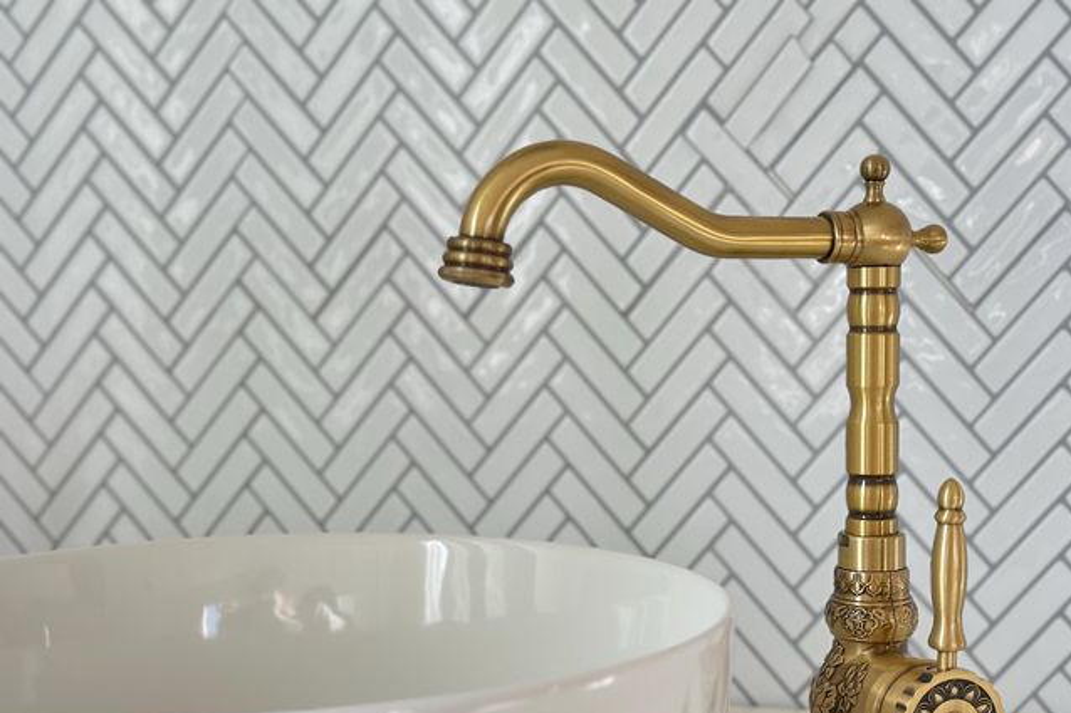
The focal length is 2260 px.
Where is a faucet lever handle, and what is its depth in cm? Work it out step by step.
Pixel: (949, 576)
Endpoints: (945, 668), (950, 478)
Size in the image = √((950 − 945)² + (668 − 478)²) = 190 px
Physical size ≈ 8.2 cm
Distance from the camera = focal length × physical size / size in the image = 2260 × 8.2 / 190 = 97.5 cm
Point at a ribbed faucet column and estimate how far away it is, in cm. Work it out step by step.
Pixel: (872, 421)
Endpoints: (868, 569), (875, 267)
Size in the image = √((875 − 868)² + (569 − 267)²) = 302 px
Physical size ≈ 13.5 cm
Distance from the camera = focal length × physical size / size in the image = 2260 × 13.5 / 302 = 101.0 cm
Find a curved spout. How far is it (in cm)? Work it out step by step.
Pixel: (626, 195)
Endpoints: (469, 205), (831, 225)
Size in the image = √((831 − 469)² + (225 − 205)²) = 363 px
Physical size ≈ 15.4 cm
Distance from the camera = focal length × physical size / size in the image = 2260 × 15.4 / 363 = 95.9 cm
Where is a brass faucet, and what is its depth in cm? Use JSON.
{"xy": [872, 574], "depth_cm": 100.1}
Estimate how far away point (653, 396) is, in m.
1.24
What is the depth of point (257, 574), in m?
1.11
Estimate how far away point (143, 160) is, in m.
1.31
